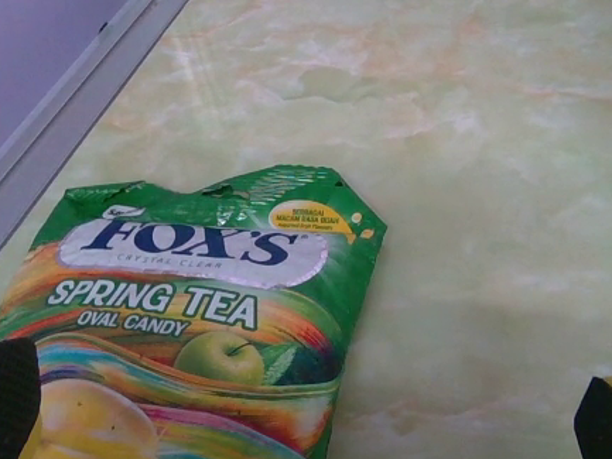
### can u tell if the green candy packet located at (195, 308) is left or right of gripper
left

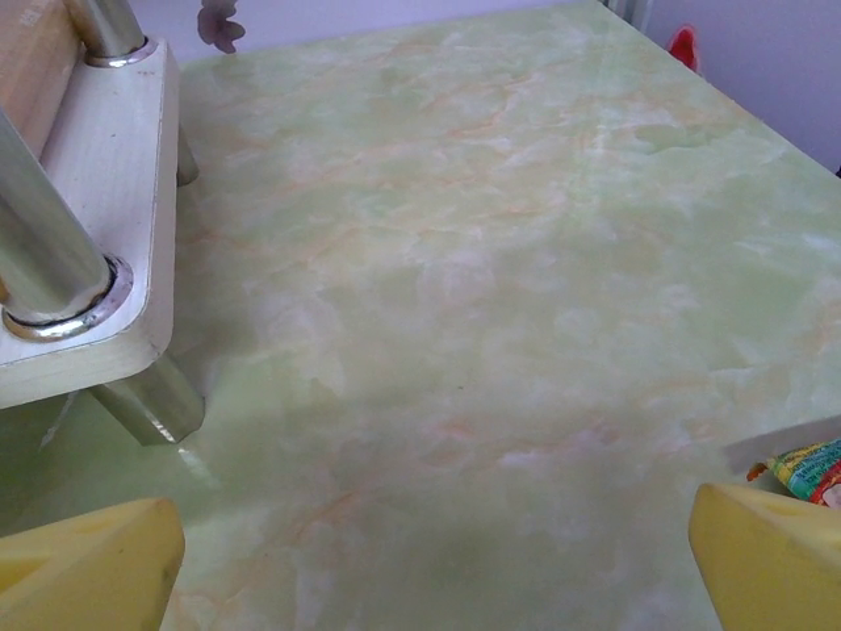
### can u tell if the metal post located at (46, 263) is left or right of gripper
left

